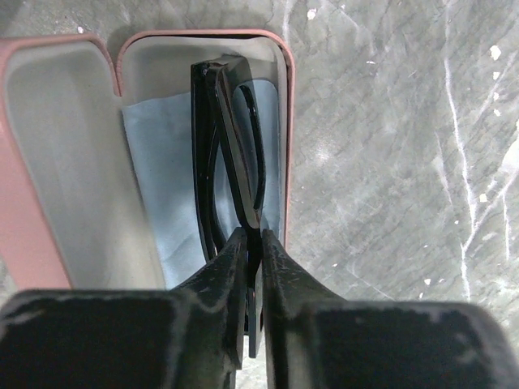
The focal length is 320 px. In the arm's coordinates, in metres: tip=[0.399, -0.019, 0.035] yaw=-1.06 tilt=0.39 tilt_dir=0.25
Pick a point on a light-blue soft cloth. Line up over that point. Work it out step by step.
Light-blue soft cloth: pixel (157, 123)
Going straight down, the gripper lands at: (261, 236)
Gap right in the image ≈ -0.045 m
Gap up in the image ≈ 0.049 m
Image right, in the arm's axes = (cos(yaw), sin(yaw)) = (cos(-1.06), sin(-1.06)) = (0.489, -0.872)
Image up, in the arm's axes = (-sin(yaw), cos(yaw)) = (0.872, 0.489)
Move = gap right × image right + gap up × image up = -0.045 × (0.489, -0.872) + 0.049 × (0.872, 0.489) = (0.021, 0.063) m
Goal = tip + move = (0.399, -0.019) + (0.021, 0.063) = (0.420, 0.044) m
Length of the move = √(0.021² + 0.063²) = 0.066 m
Lined up already (within 0.02 m)? 0.066 ≥ 0.02, so no
